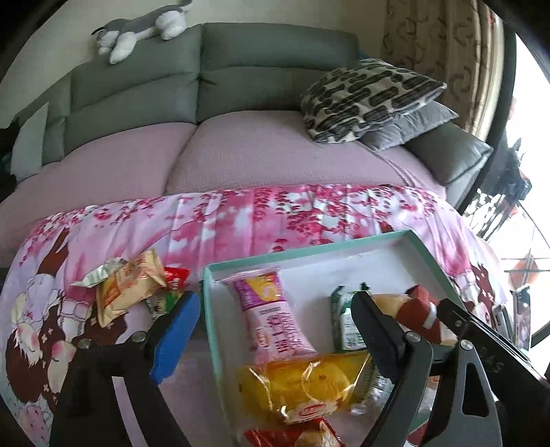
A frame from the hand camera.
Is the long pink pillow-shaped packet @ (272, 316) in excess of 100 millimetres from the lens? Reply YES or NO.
YES
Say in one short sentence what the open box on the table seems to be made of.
It seems to be made of plastic.
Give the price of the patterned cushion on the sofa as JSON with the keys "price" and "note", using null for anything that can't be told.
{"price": null, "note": "The photo doesn't show what the cushion cost."}
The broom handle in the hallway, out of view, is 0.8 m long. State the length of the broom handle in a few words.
0.8 m
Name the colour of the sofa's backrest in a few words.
Greyish green
